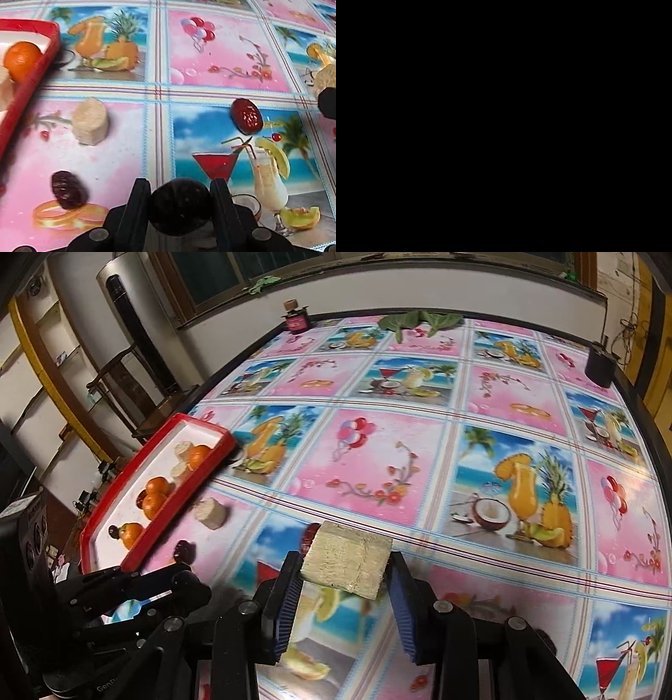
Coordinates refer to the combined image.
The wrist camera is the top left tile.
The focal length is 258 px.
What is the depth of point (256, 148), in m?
0.198
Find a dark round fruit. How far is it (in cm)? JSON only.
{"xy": [178, 207], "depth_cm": 10.4}
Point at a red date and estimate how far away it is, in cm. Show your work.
Location: (246, 116)
Opposite edges: (237, 98), (254, 134)
Size in pixels = √((254 − 237)² + (134 − 98)²) = 40 px
Real size ≈ 3.2 cm
Distance = focal length × real size ÷ size in pixels = 258 × 3.2 ÷ 40 = 20.6 cm
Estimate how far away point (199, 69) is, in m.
0.241
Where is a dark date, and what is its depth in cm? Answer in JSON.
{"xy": [69, 190], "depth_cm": 13.9}
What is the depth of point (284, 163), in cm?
19.4
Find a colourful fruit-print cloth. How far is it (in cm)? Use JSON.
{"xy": [226, 55], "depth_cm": 26.2}
